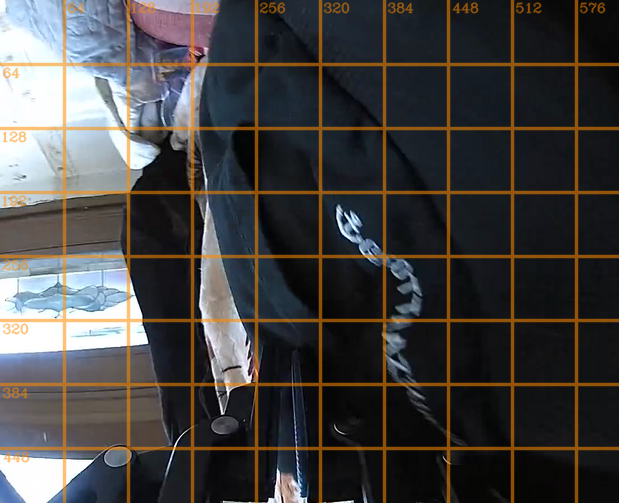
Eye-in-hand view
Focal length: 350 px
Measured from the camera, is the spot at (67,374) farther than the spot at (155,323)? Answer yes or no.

yes

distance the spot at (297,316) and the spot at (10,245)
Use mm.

1494

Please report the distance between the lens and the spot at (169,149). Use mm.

706

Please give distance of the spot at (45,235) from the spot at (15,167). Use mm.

308

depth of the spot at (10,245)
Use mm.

1003

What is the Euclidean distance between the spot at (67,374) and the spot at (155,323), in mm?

764

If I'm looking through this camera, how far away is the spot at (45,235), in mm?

1071

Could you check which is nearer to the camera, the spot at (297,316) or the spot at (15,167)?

spot at (297,316)

